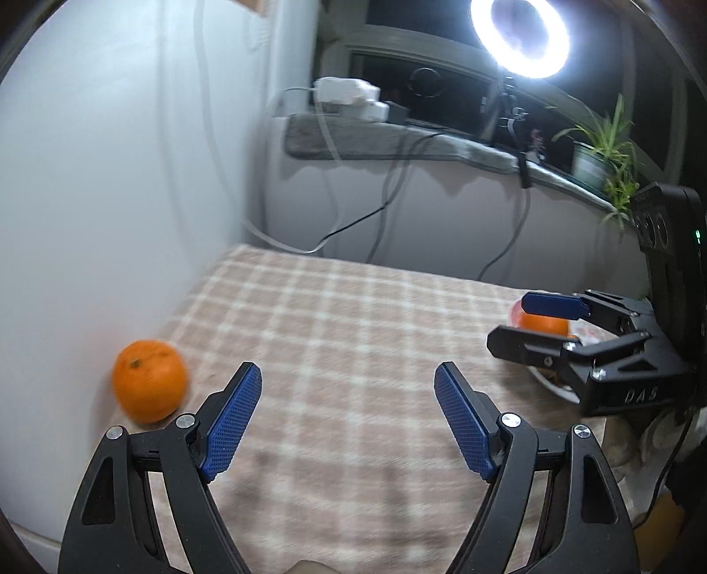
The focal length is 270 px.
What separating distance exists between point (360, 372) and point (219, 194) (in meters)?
0.306

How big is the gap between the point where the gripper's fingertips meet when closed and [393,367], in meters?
0.132

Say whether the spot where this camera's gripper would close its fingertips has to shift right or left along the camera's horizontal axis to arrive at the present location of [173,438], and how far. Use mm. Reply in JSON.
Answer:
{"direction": "left", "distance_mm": 52}

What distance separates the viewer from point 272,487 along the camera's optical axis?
0.148 m

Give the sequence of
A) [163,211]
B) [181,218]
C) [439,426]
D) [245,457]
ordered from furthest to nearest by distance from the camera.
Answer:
[181,218] → [163,211] → [439,426] → [245,457]

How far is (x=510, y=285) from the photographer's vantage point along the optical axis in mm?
566

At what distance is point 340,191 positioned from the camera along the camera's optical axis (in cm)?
48.6

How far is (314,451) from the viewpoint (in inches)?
6.91

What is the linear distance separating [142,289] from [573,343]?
335mm

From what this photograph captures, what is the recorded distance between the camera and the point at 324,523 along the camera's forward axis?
0.131 metres

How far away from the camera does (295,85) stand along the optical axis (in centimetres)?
48.8

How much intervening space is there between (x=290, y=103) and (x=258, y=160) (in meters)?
0.170

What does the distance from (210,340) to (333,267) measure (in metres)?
0.193

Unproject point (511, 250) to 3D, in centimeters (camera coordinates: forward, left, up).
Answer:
(51.3, -35.8, 9.6)

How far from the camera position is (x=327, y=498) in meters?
0.147

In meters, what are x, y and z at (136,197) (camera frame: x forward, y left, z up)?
(0.181, 0.194, 0.088)

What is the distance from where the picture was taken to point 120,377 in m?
0.142

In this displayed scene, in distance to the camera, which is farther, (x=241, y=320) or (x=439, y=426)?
(x=241, y=320)

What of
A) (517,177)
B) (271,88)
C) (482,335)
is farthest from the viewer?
(517,177)

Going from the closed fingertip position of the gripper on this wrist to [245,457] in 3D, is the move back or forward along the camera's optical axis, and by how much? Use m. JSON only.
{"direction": "forward", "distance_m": 0.032}

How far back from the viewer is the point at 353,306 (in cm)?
31.4

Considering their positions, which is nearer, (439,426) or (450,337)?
(439,426)

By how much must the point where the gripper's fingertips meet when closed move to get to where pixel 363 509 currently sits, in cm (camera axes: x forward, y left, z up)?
(1.1, -1.1, -11.2)

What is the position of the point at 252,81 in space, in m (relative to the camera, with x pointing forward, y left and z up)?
(0.320, 0.155, 0.344)

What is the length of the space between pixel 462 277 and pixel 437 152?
27.9 centimetres

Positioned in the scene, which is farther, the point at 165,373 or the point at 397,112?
the point at 397,112

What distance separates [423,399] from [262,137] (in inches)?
19.06
